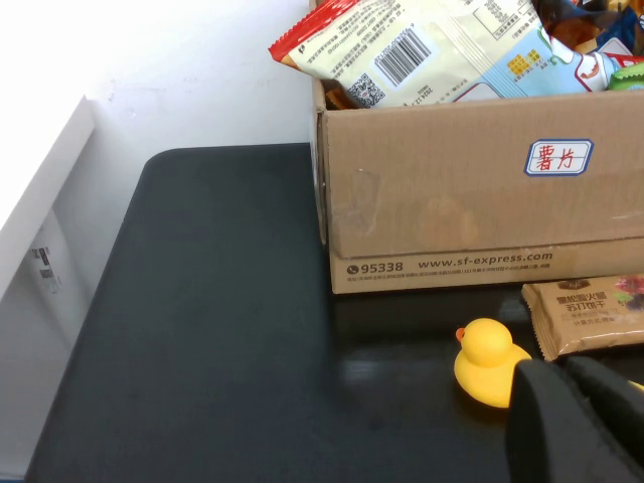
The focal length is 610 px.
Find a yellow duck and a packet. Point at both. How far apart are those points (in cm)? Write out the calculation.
Yellow duck: at (488, 356), depth ≈ 32.0 cm
Packet: at (587, 314), depth ≈ 35.0 cm
Difference in the image plane ≈ 6.7 cm
Depth difference = 35.0 - 32.0 = 3.0 cm
Total distance = √(difference in the image plane² + depth difference²) = √(6.7² + 3.0²) = 7.3 cm
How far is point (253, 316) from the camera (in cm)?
38.2
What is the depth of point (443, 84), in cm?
33.2
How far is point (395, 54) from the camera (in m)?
0.334
